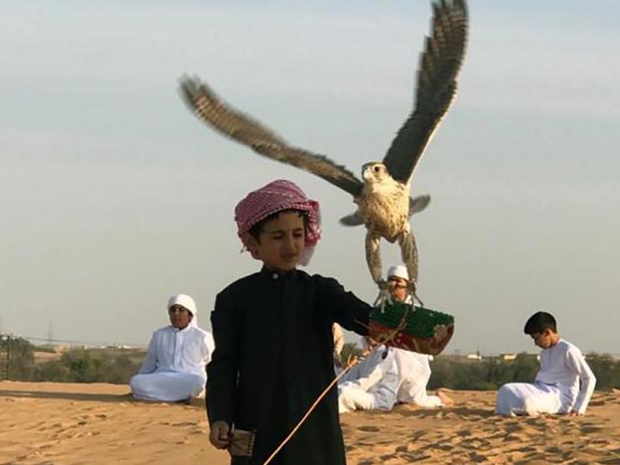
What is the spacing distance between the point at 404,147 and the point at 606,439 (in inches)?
97.1

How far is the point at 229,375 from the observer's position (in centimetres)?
410

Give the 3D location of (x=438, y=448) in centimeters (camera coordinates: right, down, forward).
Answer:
(90, 151, 873)

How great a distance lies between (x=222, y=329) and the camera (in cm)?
410

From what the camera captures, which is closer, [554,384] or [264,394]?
[264,394]

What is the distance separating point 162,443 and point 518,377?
16829mm

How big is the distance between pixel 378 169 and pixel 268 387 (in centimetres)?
433

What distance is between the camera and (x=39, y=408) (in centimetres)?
1287

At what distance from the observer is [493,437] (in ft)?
29.8

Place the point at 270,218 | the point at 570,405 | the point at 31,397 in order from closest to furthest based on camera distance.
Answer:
the point at 270,218 < the point at 570,405 < the point at 31,397

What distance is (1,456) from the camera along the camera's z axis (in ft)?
31.1

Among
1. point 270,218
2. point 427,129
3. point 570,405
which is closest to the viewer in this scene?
point 270,218

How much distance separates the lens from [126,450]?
9.48 meters

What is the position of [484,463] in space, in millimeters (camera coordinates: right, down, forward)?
(1123, 1488, 8068)

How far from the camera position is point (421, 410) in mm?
11410

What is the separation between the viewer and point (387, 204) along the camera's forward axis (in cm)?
804

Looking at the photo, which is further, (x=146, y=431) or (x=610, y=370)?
(x=610, y=370)

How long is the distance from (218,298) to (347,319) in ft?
1.47

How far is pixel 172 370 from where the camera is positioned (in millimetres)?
13172

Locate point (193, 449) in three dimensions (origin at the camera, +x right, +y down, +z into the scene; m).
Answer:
(-0.85, 1.59, 9.12)

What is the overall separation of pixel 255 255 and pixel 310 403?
517mm

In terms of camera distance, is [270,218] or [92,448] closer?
[270,218]

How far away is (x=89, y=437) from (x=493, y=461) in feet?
12.3
